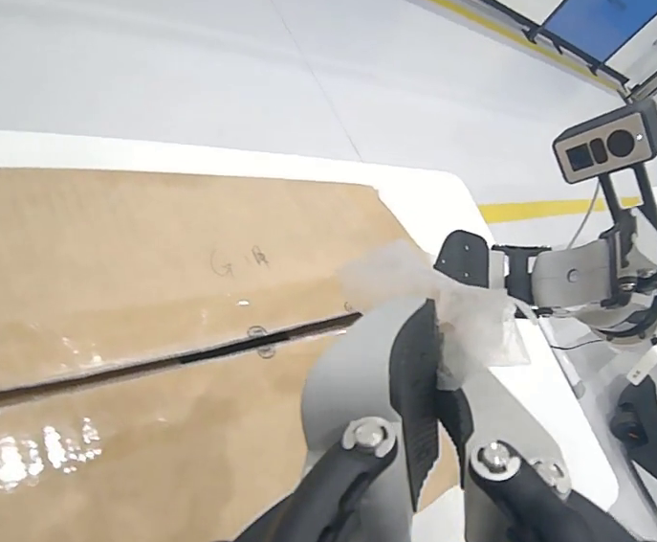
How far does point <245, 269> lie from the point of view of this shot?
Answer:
Looks like 282 mm.
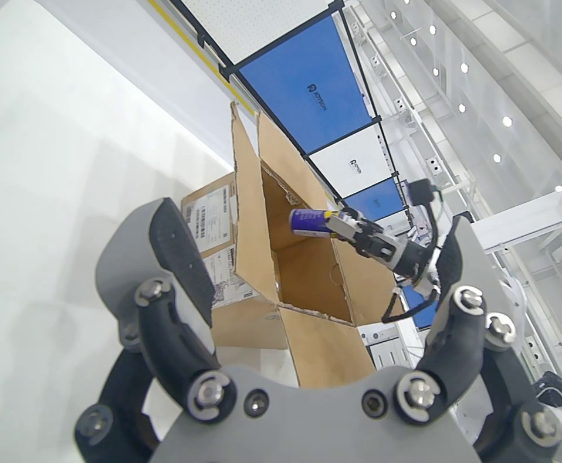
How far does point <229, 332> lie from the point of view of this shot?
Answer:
Looks like 404 mm.
